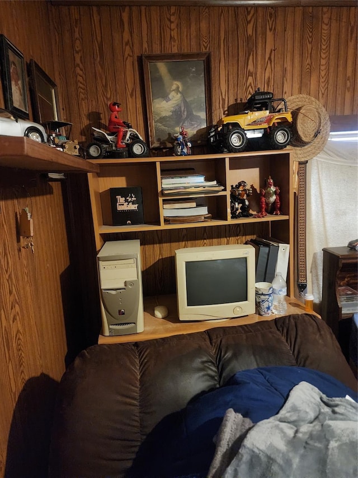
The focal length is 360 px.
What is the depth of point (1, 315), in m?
1.13
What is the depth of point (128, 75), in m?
1.85
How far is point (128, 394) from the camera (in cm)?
120.5
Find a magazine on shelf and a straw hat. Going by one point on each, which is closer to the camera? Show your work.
Magazine on shelf: at (193, 190), depth ~ 170.7 cm
Straw hat: at (307, 126), depth ~ 188.7 cm
Comparison: 170.7 < 188.7
Closer to the camera: magazine on shelf
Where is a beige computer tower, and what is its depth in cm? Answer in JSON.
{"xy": [120, 287], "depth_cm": 158.1}
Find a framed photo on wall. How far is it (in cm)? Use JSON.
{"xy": [177, 97], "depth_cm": 187.1}
